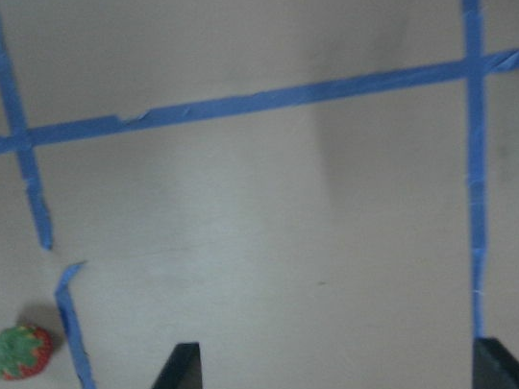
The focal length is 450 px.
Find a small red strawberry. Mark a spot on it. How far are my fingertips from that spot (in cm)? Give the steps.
Where the fingertips would meet: pixel (334, 350), depth ≈ 16.0 cm
Small red strawberry: pixel (22, 349), depth ≈ 24.1 cm
Forward = object depth - fingertip depth = 24.1 - 16.0 = 8.1 cm
Right of the fingertips ≈ -16.3 cm
Down from the fingertips ≈ 2.9 cm
Total distance = sqrt(forward^2 + right^2 + down^2) = sqrt(8.1^2 + (-16.3)^2 + 2.9^2) = 18.4 cm
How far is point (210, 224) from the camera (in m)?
0.252
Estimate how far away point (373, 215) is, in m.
0.252
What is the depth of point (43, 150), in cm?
24.0
